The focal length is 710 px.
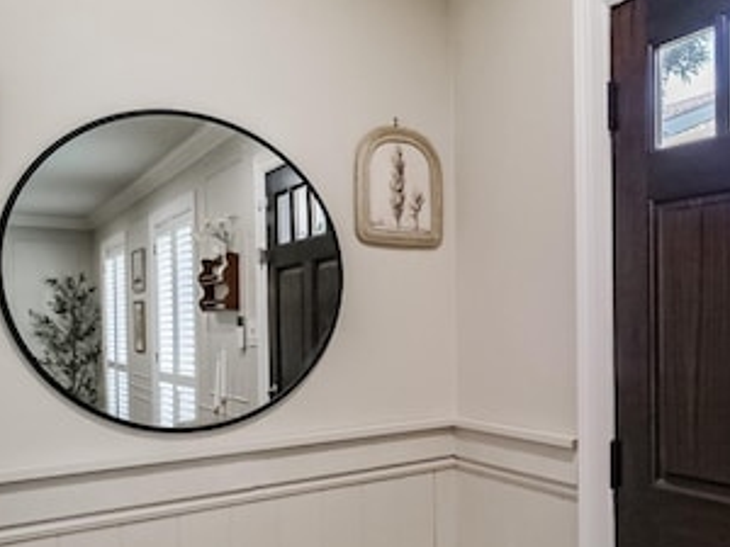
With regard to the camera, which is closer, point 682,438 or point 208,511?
point 682,438

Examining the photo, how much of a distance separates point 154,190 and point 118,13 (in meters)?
0.40

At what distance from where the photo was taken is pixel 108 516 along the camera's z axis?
1718mm

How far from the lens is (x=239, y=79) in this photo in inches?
75.7

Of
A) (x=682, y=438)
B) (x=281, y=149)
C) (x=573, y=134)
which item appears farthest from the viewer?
(x=281, y=149)

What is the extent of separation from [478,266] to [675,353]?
0.74m

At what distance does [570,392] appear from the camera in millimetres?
1659

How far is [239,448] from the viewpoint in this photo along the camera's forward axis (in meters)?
1.84

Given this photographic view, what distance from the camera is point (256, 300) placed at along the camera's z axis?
1.92 m

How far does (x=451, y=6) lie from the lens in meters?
2.19

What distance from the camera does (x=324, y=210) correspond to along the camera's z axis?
1994 mm

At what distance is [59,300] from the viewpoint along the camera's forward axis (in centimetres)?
172

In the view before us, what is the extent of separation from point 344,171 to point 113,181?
0.56 meters

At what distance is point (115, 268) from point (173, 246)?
5.4 inches

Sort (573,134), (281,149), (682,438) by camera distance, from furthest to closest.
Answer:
(281,149)
(573,134)
(682,438)

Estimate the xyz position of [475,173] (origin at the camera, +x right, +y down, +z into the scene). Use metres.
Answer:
(0.33, -0.29, 2.06)

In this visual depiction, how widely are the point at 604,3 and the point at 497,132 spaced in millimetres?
467

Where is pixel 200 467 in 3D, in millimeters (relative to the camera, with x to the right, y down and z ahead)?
(-377, 474, 1813)

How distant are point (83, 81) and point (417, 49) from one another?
0.88 m

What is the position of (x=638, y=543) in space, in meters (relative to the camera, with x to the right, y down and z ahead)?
(0.61, 0.61, 1.47)

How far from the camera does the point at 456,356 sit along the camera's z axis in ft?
6.99

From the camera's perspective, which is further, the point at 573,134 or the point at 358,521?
the point at 358,521
